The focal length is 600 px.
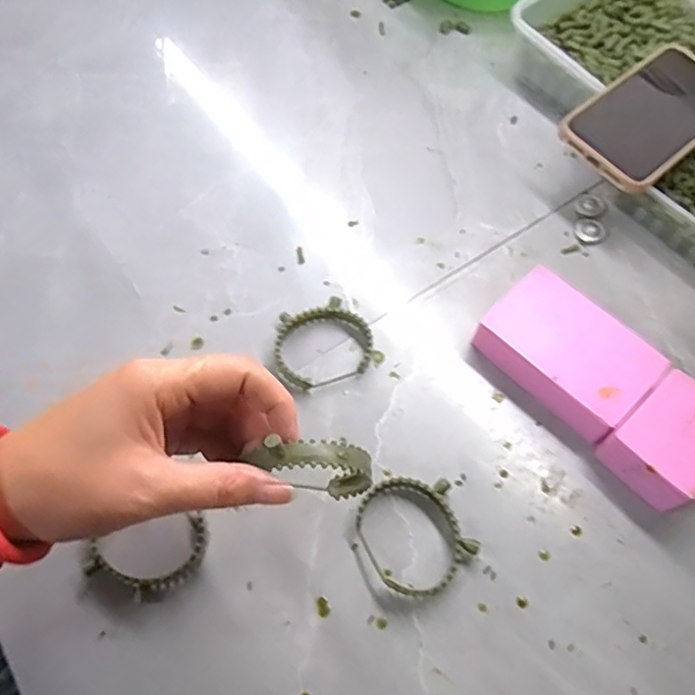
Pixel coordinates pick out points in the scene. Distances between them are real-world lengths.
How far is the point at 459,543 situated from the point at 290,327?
0.179 meters

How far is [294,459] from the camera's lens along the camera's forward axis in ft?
0.897

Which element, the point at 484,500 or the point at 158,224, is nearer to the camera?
the point at 484,500

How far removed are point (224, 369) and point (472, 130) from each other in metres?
0.372

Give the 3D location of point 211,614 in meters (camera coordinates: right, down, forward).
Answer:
(-0.076, 0.150, 0.335)

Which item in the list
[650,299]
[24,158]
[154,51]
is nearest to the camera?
[650,299]

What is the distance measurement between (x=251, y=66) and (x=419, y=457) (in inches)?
15.79

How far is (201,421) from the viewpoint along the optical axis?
30.9 centimetres

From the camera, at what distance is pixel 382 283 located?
17.72 inches

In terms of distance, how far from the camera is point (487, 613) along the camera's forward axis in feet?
1.110

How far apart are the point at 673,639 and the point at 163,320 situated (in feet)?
1.235

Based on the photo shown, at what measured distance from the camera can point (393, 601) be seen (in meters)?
0.340

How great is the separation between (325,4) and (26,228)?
1.218 feet

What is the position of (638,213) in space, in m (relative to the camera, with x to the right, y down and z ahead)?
(0.229, -0.106, 0.470)

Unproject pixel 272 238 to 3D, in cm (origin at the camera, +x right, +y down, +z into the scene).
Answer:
(-5.8, -8.5, 46.4)

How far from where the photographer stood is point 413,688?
1.048 ft

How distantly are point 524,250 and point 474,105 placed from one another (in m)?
0.167

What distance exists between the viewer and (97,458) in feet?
0.804

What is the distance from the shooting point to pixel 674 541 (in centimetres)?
36.0

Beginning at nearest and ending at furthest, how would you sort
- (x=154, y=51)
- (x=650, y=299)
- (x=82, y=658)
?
(x=82, y=658)
(x=650, y=299)
(x=154, y=51)

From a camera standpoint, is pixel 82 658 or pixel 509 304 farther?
pixel 509 304

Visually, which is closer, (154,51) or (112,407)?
(112,407)

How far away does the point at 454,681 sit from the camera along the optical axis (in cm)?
32.1
